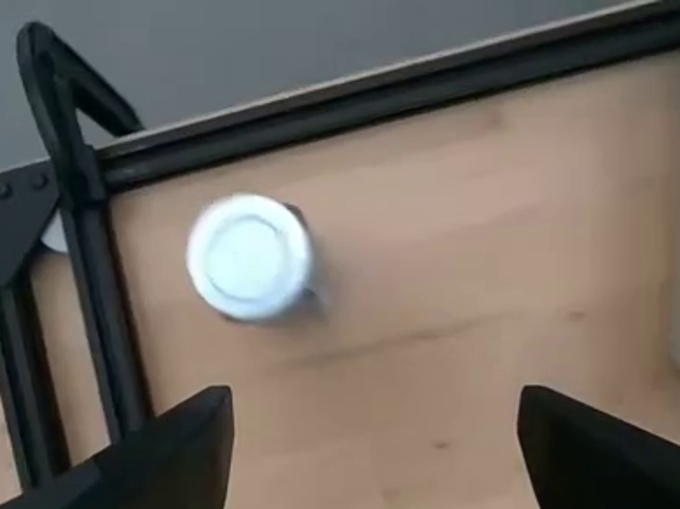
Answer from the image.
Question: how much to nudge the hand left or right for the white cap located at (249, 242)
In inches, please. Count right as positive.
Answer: -1.4

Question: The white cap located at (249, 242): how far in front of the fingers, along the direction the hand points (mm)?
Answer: 102

